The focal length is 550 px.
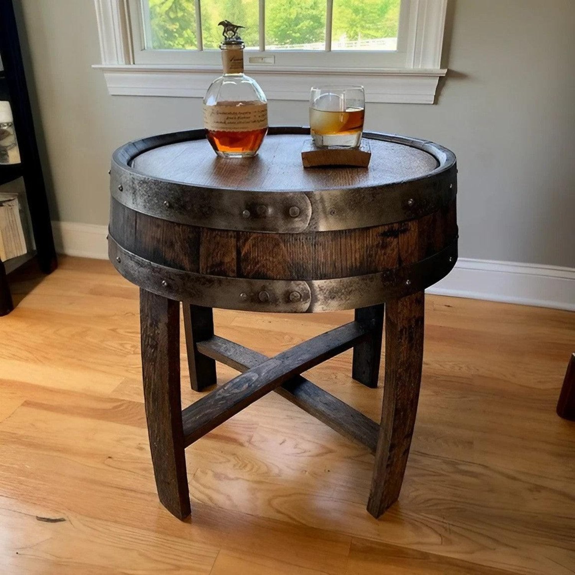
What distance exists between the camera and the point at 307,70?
5.75 ft

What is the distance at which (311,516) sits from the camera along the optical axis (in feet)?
3.50

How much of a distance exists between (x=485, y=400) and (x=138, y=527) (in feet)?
2.92

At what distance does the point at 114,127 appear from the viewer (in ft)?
6.64

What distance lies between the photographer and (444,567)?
38.1 inches

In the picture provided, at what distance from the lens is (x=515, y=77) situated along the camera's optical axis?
1.64 m

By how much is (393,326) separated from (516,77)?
1.14 metres

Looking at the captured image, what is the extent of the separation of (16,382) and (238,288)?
0.98m

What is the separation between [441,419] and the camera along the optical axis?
133 centimetres

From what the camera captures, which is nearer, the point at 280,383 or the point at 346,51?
the point at 280,383

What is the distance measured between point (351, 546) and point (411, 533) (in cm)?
12

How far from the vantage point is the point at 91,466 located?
118 centimetres

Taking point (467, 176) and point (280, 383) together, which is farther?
point (467, 176)

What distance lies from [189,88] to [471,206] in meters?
1.04

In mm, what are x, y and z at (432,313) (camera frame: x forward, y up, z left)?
(1819, -86, -484)

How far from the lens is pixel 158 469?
3.40 feet

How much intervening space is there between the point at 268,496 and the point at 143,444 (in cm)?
33

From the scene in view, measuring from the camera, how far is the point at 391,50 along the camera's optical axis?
5.70ft

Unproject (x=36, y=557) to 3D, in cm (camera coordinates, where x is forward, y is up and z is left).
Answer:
(98, -49, 45)

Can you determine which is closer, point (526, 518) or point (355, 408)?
point (526, 518)

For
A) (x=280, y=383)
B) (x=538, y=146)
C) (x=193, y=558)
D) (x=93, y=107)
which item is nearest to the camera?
(x=193, y=558)

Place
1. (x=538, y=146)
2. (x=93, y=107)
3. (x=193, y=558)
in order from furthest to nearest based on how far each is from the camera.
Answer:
(x=93, y=107)
(x=538, y=146)
(x=193, y=558)

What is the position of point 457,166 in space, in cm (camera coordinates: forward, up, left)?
(182, 40, -57)
